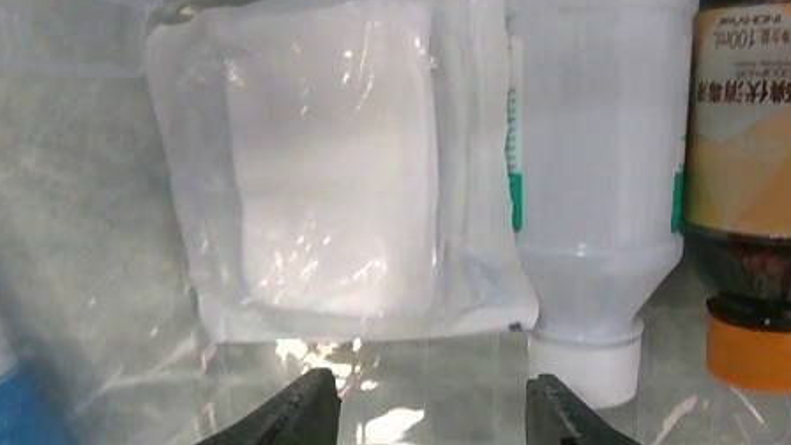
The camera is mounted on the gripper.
How far must I push the gripper forward so the fingertips line up with the orange cap located at (765, 361)?
13 millimeters

Give me the side offset to the orange cap located at (765, 361), measured from the fingertips.
right 77 millimeters

Is the target, the white bottle located at (599, 43), left or right of where the fingers are?
right

How far away does the white bottle located at (599, 43) sit from the point where this was shot?
146 millimeters

